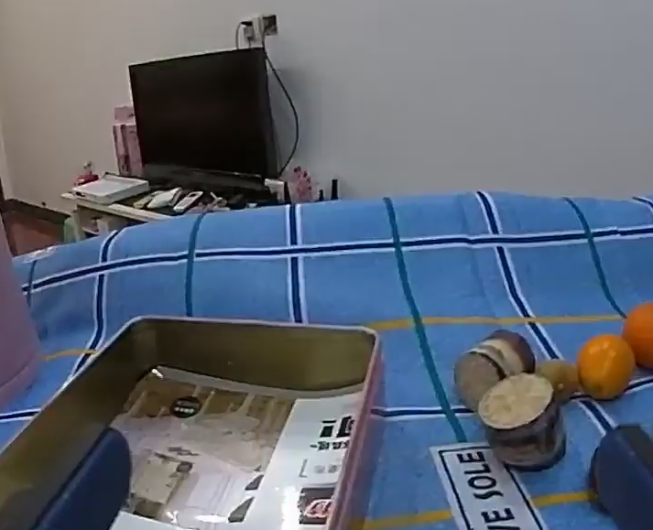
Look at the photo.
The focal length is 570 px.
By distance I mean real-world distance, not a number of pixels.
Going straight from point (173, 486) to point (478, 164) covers 1.39 meters.
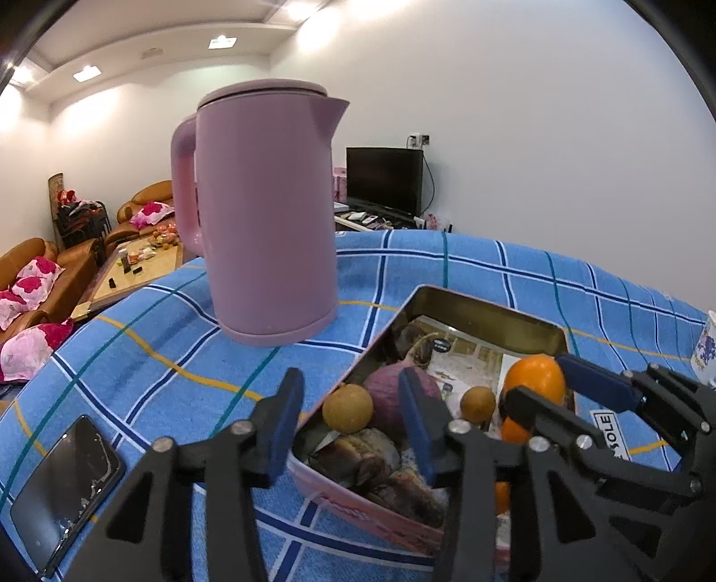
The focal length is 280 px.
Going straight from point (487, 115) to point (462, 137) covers 0.22 meters.
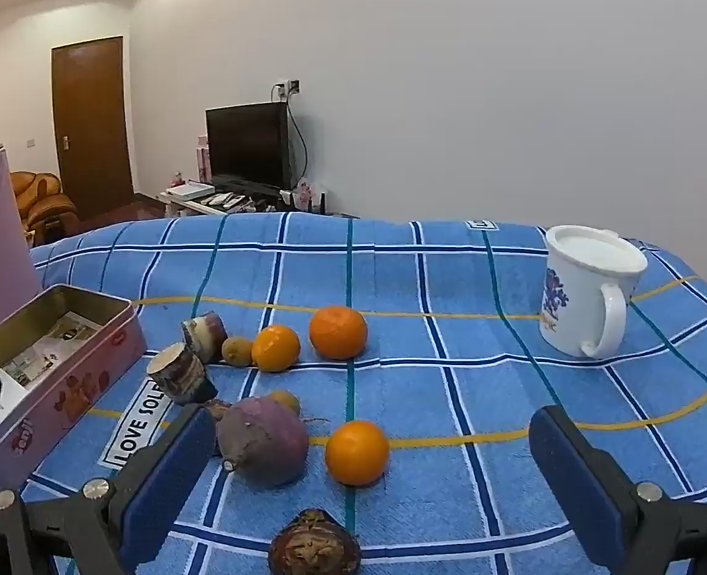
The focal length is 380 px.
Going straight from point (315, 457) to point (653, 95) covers 1.24 meters.
